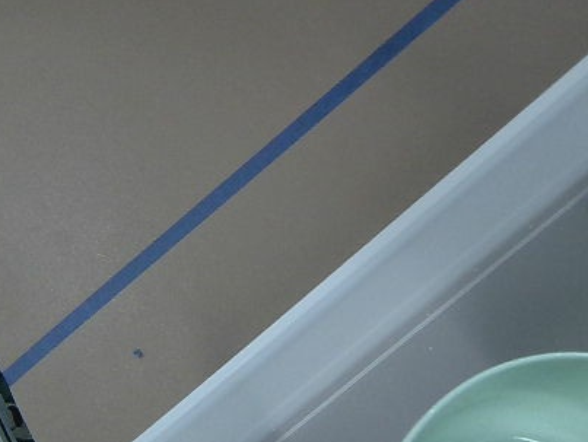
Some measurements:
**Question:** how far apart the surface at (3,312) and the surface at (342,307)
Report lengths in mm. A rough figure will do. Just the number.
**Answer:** 237

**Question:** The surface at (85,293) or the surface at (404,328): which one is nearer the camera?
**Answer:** surface at (404,328)

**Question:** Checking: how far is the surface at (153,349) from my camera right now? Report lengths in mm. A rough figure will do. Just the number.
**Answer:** 357

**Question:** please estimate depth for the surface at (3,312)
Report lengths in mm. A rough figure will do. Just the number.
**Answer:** 395

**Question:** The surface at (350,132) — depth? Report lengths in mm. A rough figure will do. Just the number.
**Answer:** 344

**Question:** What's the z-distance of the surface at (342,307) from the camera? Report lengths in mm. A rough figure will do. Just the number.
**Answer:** 248

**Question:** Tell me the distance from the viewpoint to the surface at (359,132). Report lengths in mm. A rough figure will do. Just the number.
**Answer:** 343

